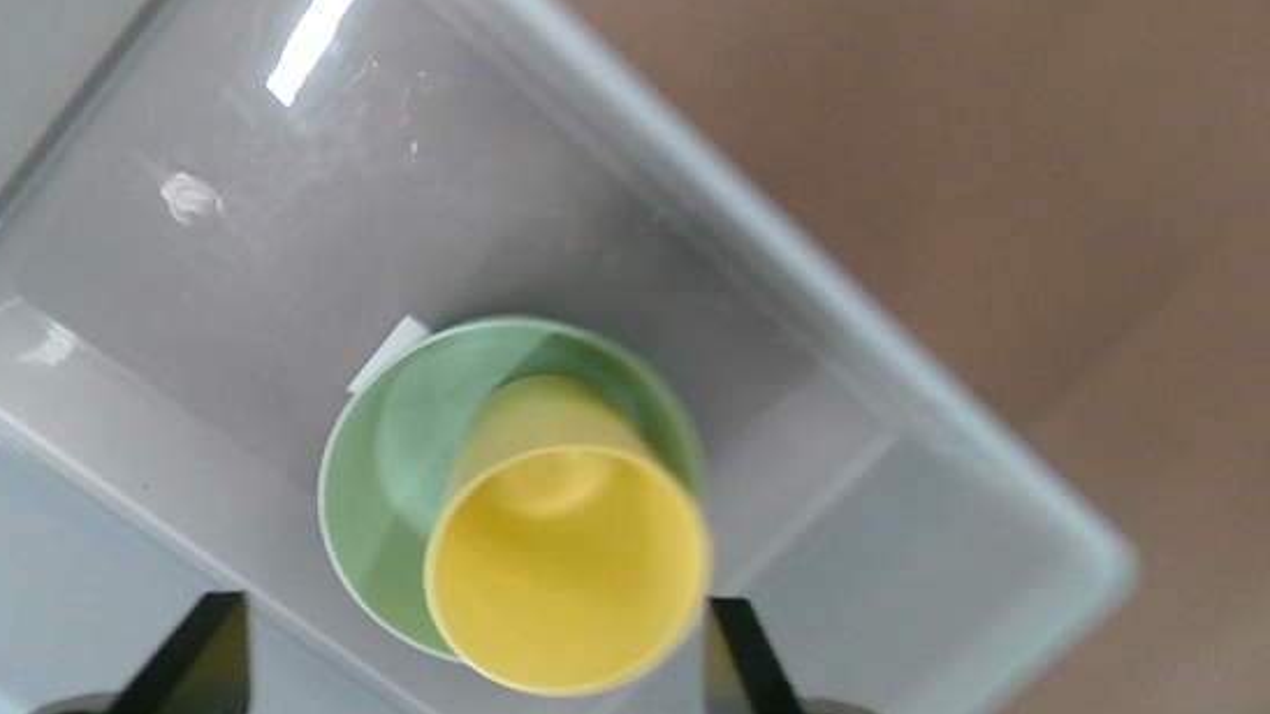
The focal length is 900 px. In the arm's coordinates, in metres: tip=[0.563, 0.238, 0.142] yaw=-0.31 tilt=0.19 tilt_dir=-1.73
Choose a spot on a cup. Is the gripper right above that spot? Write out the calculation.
Cup: pixel (568, 534)
Where the gripper would land: (491, 339)
Offset right in the picture ≈ 0.024 m
Offset up in the picture ≈ -0.066 m
Picture right, in the arm's axes = (cos(yaw), sin(yaw)) = (cos(-0.31), sin(-0.31)) = (0.952, -0.305)
Picture up, in the arm's axes = (-sin(yaw), cos(yaw)) = (0.305, 0.952)
Move = offset right × picture right + offset up × picture up = 0.024 × (0.952, -0.305) + (-0.066) × (0.305, 0.952) = (0.003, -0.070) m
New position = tip + move = (0.563, 0.238) + (0.003, -0.070) = (0.566, 0.168) m
Distance to move = √(0.003² + (-0.070)²) = 0.070 m
Lined up (within 0.02 m)? 0.070 ≥ 0.02, so no
